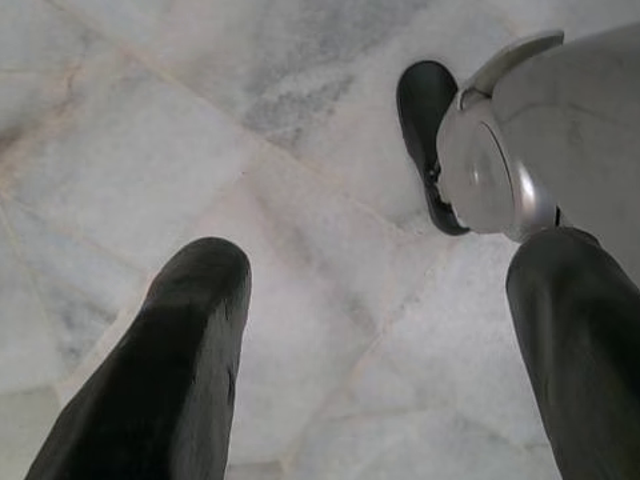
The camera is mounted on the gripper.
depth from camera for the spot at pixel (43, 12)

It's 593 millimetres away.

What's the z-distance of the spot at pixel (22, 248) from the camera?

671 millimetres or so.

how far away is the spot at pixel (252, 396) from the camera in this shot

The spot at pixel (252, 396) sits about 677 millimetres away.

